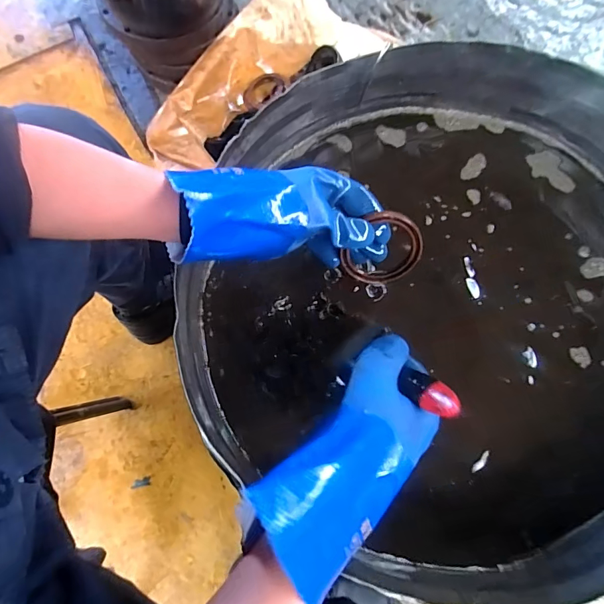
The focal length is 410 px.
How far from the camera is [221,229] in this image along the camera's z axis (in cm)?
33.7

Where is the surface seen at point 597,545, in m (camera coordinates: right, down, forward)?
(0.285, 0.234, 0.390)

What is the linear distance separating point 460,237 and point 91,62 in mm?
961

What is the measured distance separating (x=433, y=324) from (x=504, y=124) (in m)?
0.30

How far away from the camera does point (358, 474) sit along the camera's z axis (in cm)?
27.4

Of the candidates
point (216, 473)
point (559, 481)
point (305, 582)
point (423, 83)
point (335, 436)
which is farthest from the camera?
point (216, 473)

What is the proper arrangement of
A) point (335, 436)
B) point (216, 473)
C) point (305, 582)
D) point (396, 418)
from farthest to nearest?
point (216, 473)
point (396, 418)
point (335, 436)
point (305, 582)

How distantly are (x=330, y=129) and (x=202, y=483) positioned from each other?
624 mm

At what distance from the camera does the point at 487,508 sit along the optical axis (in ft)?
1.42

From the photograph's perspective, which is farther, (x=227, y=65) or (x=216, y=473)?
(x=227, y=65)

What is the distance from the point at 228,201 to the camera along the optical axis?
1.081 feet

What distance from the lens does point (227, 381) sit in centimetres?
47.1

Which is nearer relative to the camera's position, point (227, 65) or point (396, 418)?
point (396, 418)

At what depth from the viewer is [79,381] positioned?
30.68 inches

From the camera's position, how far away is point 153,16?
2.320 feet

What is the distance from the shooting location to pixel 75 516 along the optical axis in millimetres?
717

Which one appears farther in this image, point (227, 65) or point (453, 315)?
point (227, 65)

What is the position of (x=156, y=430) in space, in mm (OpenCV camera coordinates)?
(-268, 238, 750)

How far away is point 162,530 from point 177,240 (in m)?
0.57

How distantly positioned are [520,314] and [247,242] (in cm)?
34.2

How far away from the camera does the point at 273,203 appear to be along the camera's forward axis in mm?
357

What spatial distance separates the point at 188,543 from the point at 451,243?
2.113 feet

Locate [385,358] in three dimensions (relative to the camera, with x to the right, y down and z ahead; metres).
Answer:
(0.072, 0.049, 0.347)
